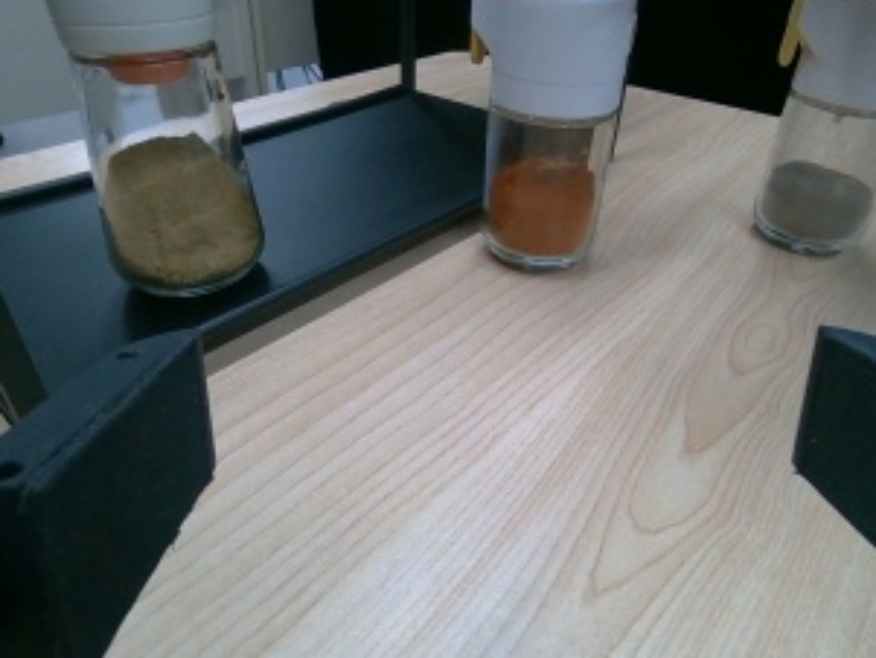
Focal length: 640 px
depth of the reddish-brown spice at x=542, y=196 303 millimetres
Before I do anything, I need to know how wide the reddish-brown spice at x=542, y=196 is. 50 millimetres
